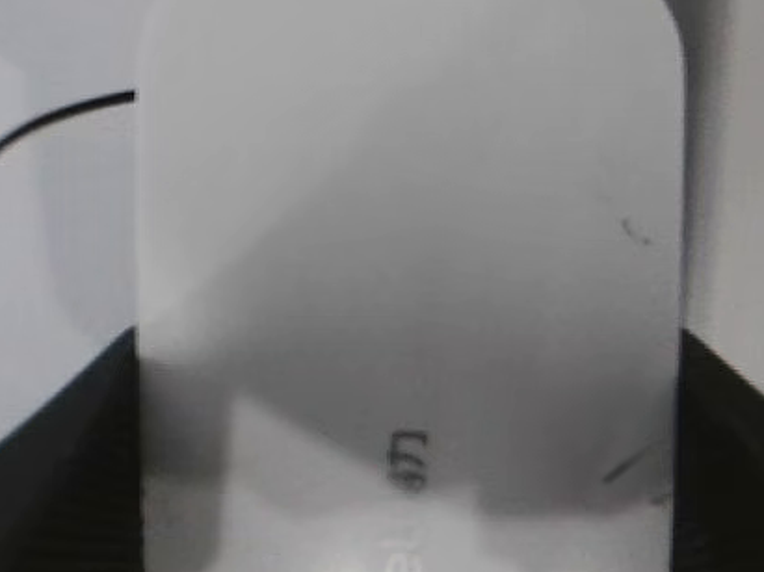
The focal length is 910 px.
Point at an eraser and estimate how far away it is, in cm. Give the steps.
Position in the image: (408, 247)
Opposite edges: (139, 302), (679, 306)
Size in the image = sqrt((679 - 139)^2 + (306 - 302)^2) = 540 px
Actual size ≈ 6.0 cm
Depth = focal length * actual size / size in the image = 910 * 6.0 / 540 = 10.1 cm
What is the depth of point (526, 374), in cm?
10.1
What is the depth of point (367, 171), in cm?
10.0
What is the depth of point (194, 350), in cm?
10.2
